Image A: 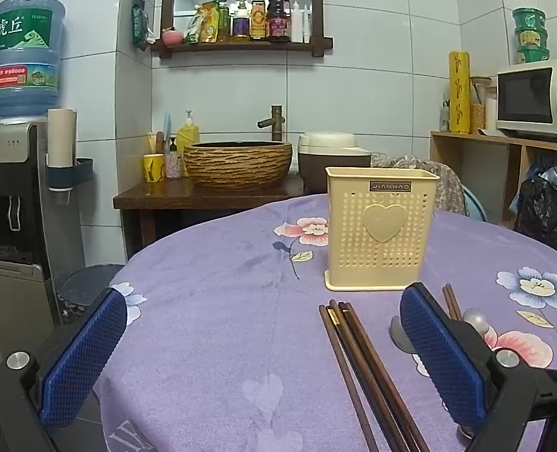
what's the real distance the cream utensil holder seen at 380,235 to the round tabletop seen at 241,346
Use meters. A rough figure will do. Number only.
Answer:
0.22
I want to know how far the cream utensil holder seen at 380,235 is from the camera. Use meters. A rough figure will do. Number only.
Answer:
0.42
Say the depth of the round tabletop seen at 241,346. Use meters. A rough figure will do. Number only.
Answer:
0.33
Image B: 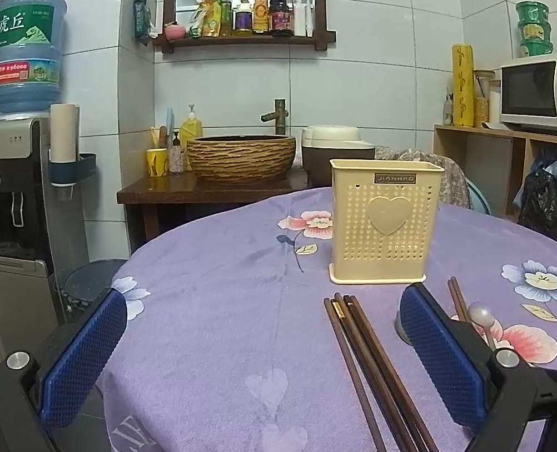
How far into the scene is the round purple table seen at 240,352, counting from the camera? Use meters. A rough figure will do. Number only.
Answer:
0.31
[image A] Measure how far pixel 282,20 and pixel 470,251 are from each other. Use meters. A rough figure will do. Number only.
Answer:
1.12
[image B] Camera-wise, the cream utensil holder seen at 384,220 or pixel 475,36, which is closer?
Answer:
cream utensil holder seen at 384,220
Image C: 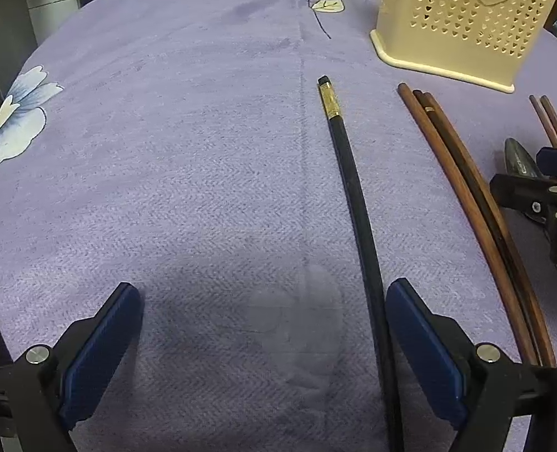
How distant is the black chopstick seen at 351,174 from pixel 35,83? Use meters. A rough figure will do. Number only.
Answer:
0.23
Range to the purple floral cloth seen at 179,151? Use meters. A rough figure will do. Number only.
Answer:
0.16
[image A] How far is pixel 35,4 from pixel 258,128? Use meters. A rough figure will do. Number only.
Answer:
1.02
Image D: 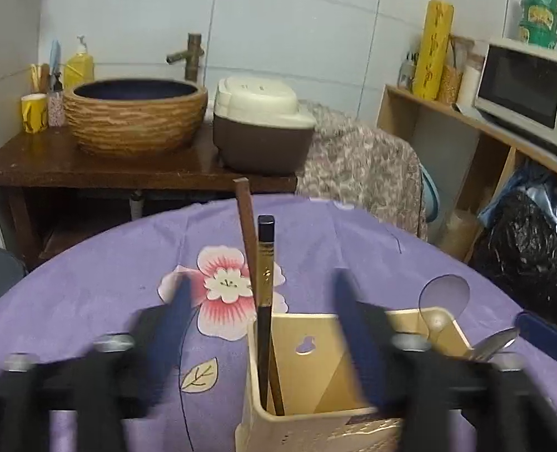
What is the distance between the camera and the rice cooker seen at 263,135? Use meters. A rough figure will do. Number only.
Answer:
0.68
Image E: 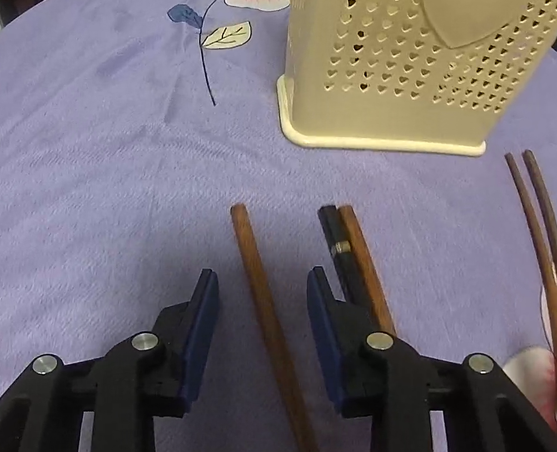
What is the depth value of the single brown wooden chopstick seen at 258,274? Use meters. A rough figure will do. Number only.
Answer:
0.13
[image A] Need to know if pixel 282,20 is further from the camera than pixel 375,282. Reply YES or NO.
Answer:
YES
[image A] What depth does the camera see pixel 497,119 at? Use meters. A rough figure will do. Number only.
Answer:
1.09
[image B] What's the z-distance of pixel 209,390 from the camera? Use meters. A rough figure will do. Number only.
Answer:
0.26
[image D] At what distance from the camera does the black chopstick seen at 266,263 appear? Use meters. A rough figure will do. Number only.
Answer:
0.17
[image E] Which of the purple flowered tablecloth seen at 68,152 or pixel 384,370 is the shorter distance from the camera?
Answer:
pixel 384,370
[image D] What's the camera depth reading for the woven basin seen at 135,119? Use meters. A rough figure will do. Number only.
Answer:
0.65
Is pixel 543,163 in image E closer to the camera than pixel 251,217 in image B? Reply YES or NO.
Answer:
YES
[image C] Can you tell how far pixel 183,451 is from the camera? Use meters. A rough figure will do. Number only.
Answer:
0.09
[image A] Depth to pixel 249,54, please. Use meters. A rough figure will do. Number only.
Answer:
1.32
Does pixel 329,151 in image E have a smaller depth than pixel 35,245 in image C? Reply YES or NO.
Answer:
NO
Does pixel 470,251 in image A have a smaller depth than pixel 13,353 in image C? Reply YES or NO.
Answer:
NO
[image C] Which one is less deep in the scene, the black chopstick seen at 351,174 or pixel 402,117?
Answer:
black chopstick seen at 351,174
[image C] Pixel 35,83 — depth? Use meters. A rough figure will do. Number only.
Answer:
0.19
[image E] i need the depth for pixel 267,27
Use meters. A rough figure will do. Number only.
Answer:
0.23
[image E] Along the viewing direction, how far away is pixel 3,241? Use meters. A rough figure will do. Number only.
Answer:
0.12
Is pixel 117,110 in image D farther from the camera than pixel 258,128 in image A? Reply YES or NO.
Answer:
NO
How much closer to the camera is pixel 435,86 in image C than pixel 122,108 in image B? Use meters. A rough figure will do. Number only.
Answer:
0.79
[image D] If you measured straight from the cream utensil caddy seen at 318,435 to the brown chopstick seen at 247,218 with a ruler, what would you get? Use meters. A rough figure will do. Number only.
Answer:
0.13
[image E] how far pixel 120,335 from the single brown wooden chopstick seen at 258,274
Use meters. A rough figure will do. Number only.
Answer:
0.06
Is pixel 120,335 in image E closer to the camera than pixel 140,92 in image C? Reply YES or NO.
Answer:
YES
